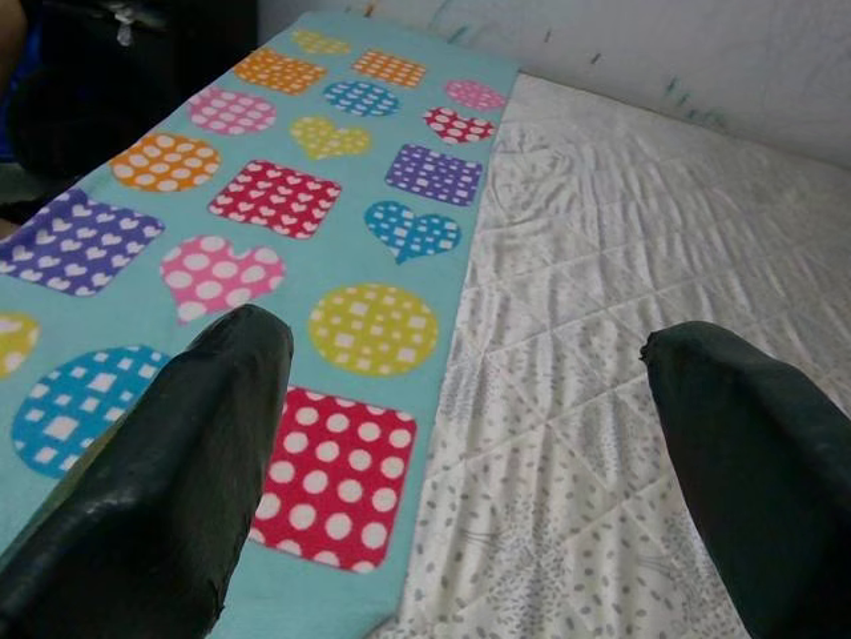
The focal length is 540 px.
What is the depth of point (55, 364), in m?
0.462
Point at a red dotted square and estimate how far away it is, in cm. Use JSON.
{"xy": [338, 465], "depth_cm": 44.4}
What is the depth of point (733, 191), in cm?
101.4
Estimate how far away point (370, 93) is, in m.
0.972
